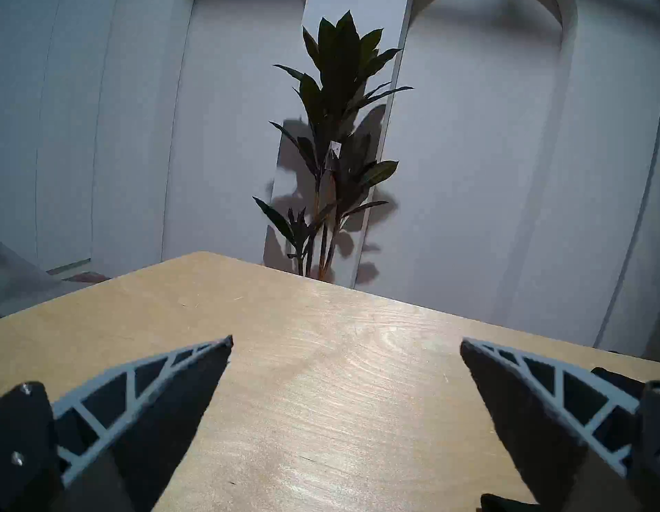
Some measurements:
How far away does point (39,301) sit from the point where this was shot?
~1553 millimeters
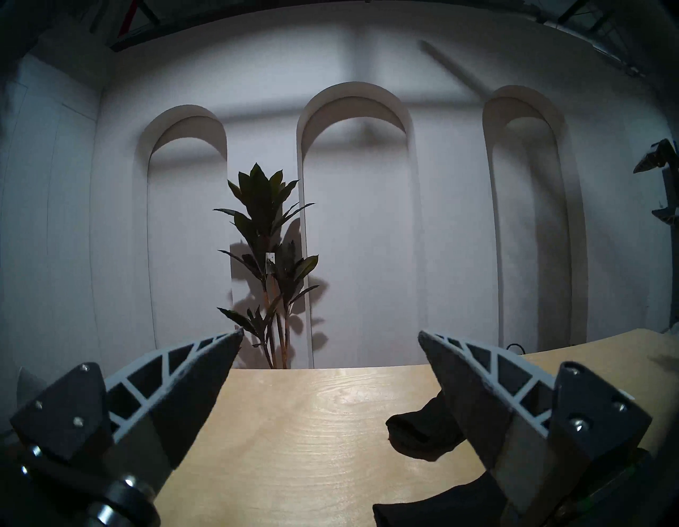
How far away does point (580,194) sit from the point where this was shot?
~1611 millimeters
